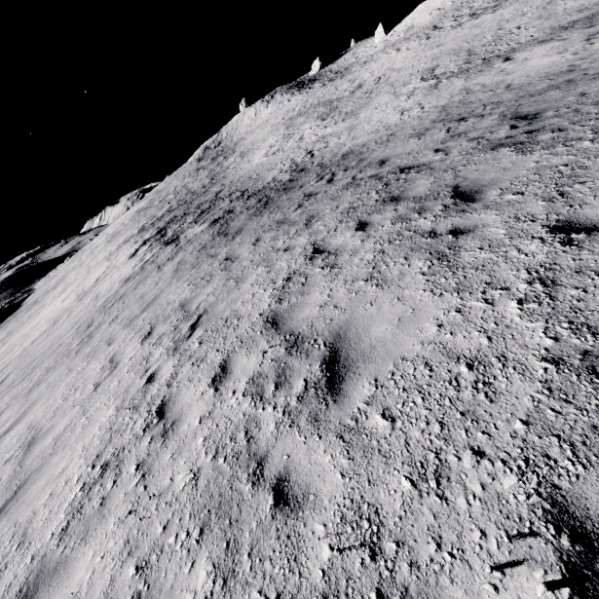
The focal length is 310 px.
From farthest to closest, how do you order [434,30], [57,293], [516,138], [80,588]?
1. [434,30]
2. [57,293]
3. [516,138]
4. [80,588]

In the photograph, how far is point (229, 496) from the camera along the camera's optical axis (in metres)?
2.95

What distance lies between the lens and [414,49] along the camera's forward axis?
3319 cm

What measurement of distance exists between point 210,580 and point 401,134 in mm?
14918

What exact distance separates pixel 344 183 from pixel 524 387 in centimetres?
942

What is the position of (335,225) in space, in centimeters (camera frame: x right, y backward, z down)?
(86, -742, -177)

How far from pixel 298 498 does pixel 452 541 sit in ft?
3.91

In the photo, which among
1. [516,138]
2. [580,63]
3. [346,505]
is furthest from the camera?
[580,63]

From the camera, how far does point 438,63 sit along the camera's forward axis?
22.7 metres

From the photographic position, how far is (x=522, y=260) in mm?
3456

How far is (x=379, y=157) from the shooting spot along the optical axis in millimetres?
11496

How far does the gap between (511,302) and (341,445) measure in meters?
2.16

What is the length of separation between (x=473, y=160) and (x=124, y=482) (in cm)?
841

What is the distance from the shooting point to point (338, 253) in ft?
19.8

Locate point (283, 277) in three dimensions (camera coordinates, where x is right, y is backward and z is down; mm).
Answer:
(-318, -6405, -463)

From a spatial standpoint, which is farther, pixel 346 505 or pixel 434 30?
pixel 434 30

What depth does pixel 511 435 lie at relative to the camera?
2146 millimetres

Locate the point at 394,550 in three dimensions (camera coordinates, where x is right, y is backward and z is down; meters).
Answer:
(0.61, -1.99, 1.60)

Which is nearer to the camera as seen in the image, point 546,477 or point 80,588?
point 546,477

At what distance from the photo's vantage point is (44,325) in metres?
18.3

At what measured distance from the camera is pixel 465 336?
9.85 feet

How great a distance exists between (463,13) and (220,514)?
49691 millimetres

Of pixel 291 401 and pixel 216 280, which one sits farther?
pixel 216 280
